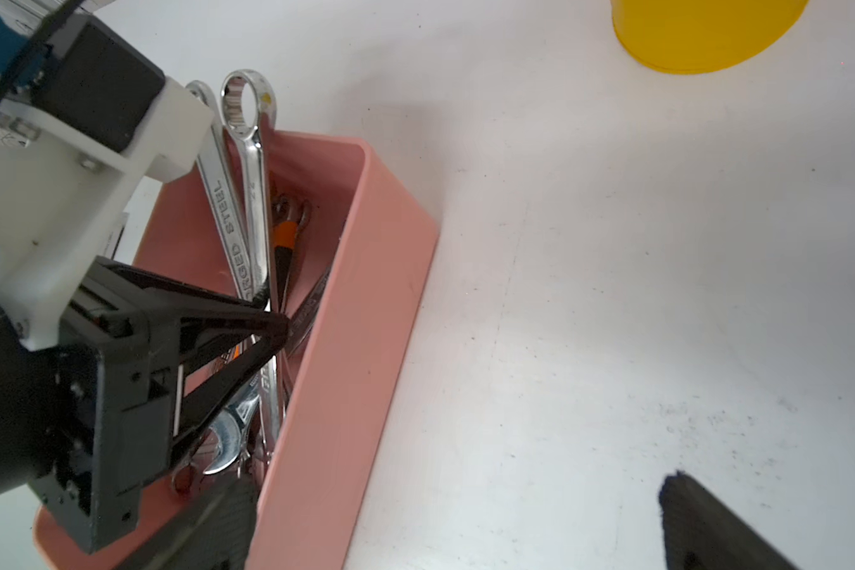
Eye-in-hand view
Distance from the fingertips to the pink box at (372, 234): 12.9 cm.
